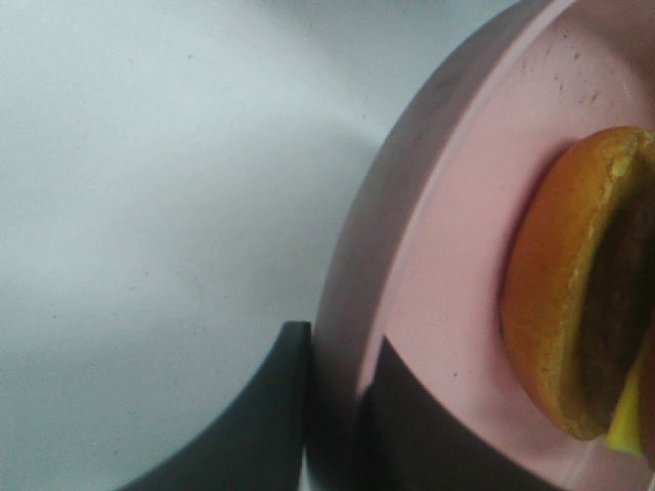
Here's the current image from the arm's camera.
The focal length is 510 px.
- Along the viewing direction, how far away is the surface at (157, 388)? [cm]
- Somewhere near 23.5 centimeters.
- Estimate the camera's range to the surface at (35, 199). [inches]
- 7.5 inches, roughly.
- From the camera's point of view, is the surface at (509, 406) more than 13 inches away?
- nope
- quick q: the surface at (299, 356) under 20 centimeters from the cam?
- yep
